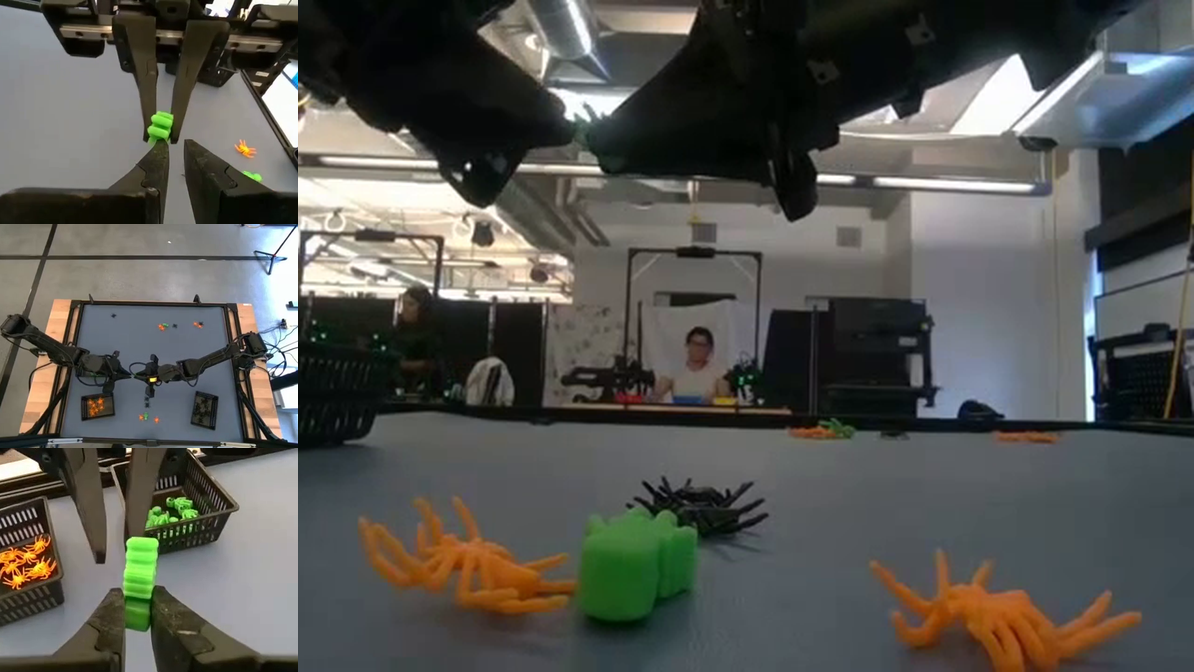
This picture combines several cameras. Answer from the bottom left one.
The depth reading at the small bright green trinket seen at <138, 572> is 9.6 centimeters.
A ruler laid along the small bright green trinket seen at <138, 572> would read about 3.4 centimeters.
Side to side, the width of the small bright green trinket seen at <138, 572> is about 1.1 centimeters.
